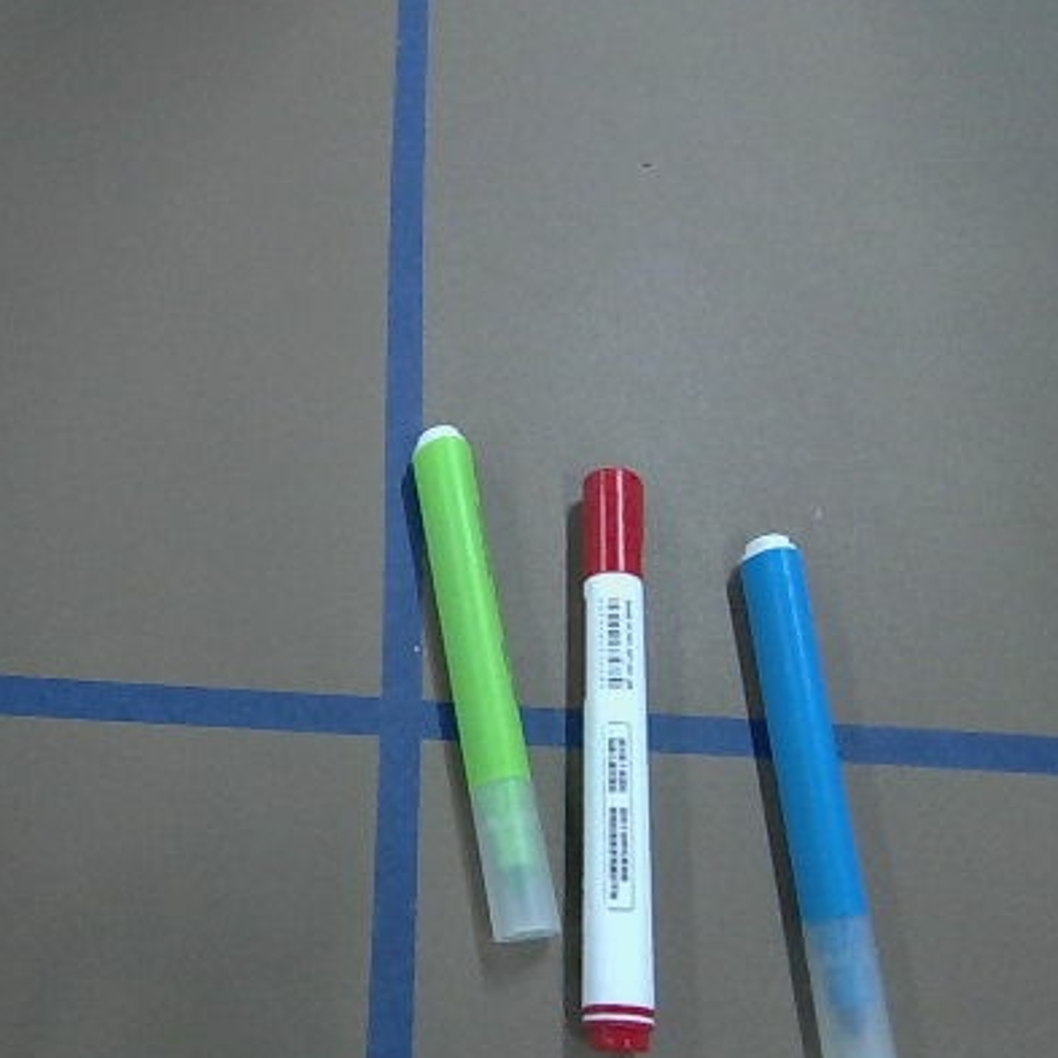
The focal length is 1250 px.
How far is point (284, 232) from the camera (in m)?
0.365
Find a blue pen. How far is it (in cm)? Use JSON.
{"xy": [854, 1032], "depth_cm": 27.1}
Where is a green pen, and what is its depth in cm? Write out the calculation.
Position in the image: (491, 728)
Opposite edges: (435, 429), (528, 938)
Span in the image = sqrt((528 - 435)^2 + (938 - 429)^2) = 517 px
True span ≈ 13.1 cm
Distance = focal length * true span / span in the image = 1250 * 13.1 / 517 = 31.7 cm
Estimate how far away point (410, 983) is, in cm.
28.0
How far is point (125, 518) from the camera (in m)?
0.323
